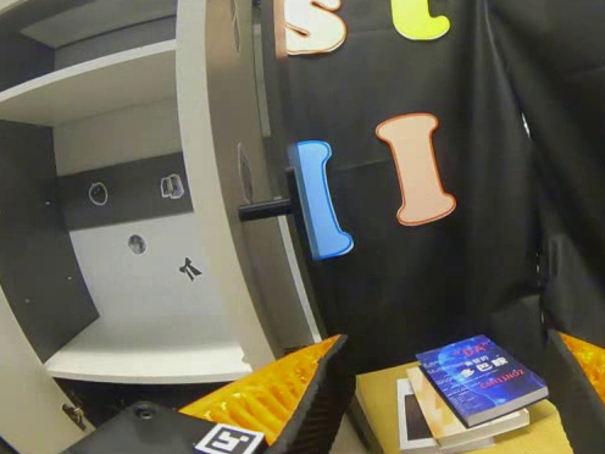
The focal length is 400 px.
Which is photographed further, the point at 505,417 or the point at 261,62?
the point at 505,417

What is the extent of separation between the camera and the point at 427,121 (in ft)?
3.079

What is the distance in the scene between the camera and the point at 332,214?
0.910 meters

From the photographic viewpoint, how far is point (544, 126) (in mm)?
779

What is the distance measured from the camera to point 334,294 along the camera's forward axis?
0.978m

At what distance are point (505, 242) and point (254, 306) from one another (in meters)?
0.954

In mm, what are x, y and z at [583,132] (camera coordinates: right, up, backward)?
(596, 227, -657)

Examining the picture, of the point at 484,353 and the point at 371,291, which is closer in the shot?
the point at 484,353

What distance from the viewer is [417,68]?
0.923 metres

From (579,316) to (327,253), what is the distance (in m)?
0.684

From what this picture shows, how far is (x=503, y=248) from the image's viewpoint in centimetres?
95.9

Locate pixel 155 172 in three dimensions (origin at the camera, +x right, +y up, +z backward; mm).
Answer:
(-283, 101, -697)

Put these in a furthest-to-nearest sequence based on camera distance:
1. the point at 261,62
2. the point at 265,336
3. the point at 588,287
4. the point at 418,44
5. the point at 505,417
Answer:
the point at 418,44 > the point at 588,287 > the point at 505,417 > the point at 261,62 > the point at 265,336

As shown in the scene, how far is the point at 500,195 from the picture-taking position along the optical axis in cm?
93.6

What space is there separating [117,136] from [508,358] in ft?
2.923

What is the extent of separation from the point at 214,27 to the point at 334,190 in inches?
30.87

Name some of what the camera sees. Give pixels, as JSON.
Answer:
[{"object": "white shelf", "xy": [79, 82]}, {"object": "bottom board", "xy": [154, 358]}]

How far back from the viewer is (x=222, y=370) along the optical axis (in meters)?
0.481
